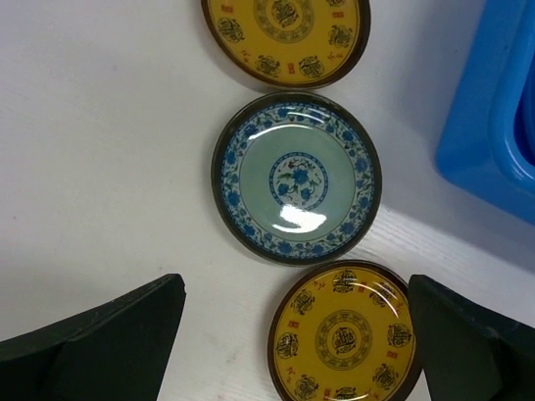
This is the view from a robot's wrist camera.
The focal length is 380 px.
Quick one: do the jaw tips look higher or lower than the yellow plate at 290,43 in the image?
In the image, the jaw tips appear lower than the yellow plate at 290,43.
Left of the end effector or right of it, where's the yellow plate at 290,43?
Left, I think.
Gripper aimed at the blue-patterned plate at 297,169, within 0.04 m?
no
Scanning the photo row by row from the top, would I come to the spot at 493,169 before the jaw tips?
Yes.
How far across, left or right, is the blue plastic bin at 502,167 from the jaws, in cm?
It's 13.3 cm right.
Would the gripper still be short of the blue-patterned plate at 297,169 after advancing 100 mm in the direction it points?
yes
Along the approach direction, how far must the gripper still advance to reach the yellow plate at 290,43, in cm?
27.0 cm along the approach axis.
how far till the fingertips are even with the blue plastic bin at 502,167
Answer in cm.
11.9 cm along the approach axis.
